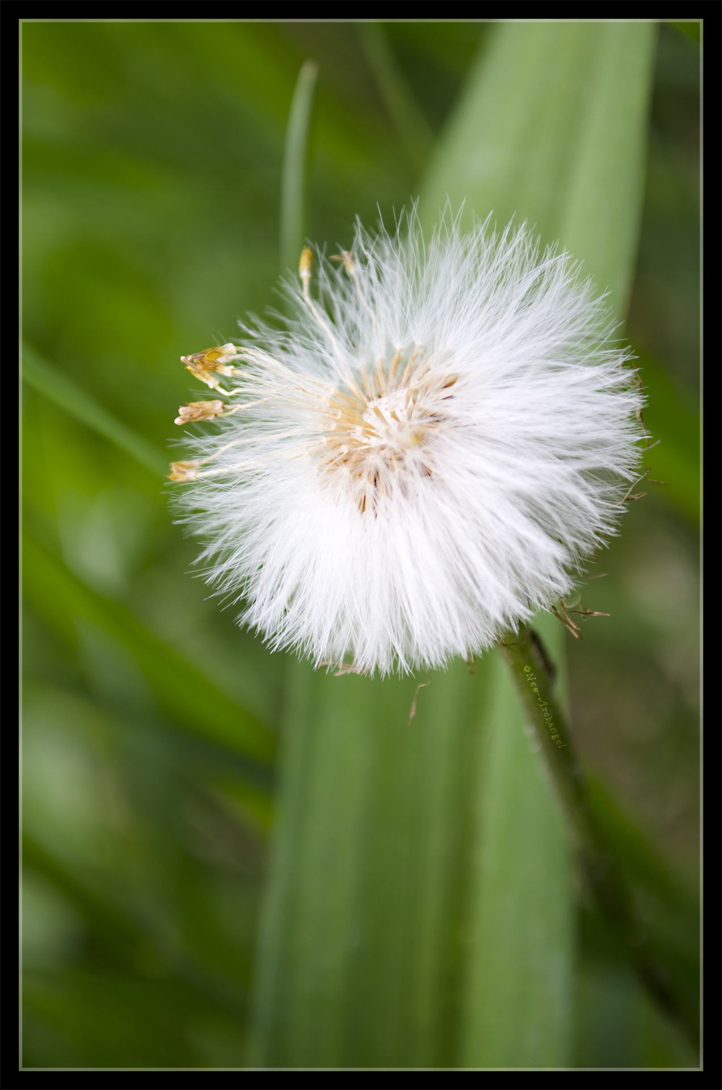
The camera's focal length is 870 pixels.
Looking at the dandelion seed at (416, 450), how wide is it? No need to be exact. 41 mm
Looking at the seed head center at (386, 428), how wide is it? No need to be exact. 13 mm
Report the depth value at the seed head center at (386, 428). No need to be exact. 73 mm
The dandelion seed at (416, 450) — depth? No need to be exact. 72 mm
